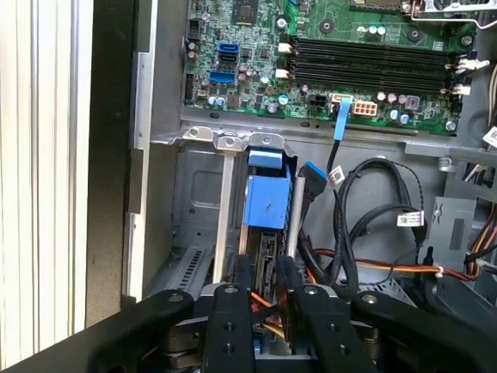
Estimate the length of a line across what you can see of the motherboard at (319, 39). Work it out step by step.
Actual span ≈ 23.8 cm
Edge pixels: (188, 29), (473, 52)
Apparent span = √((473 − 188)² + (52 − 29)²) = 286 px
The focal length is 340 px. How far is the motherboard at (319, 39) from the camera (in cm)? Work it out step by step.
Depth = focal length × actual span / apparent span = 340 × 23.8 / 286 = 28.3 cm
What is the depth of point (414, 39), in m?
0.290
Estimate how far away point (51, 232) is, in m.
0.361
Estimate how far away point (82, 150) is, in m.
0.345
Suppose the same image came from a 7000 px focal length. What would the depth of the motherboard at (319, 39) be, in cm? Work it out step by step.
Depth = focal length × actual span / apparent span = 7000 × 23.8 / 286 = 582.5 cm
